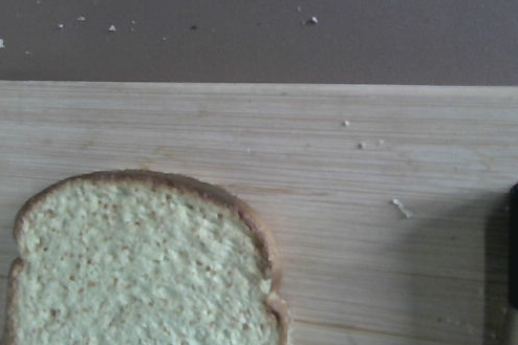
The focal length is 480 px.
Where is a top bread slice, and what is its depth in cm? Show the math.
Pixel: (145, 300)
Edge pixels: (8, 287), (277, 287)
Size in the image = 277 - 8 = 269 px
Actual size ~ 10.5 cm
Distance = focal length * actual size / size in the image = 480 * 10.5 / 269 = 18.7 cm
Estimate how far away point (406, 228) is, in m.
0.167
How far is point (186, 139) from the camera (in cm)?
18.6
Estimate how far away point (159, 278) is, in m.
0.173
